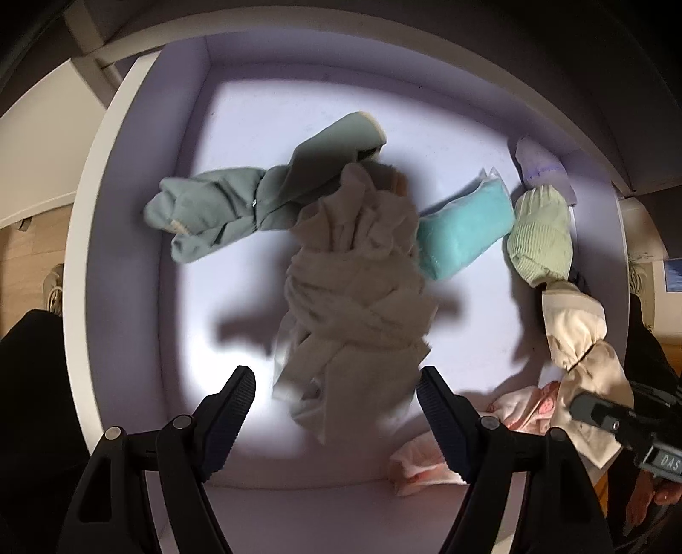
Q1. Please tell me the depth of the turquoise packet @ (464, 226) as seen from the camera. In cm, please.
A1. 16.8 centimeters

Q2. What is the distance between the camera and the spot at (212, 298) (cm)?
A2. 16.2 centimeters

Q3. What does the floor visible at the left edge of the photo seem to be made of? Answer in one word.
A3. wood

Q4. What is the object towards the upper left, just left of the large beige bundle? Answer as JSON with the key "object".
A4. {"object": "knotted grey-green cloth"}

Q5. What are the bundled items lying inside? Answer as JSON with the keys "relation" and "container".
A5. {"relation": "in", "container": "drawer"}

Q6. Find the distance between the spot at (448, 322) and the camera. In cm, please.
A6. 20.3 centimeters

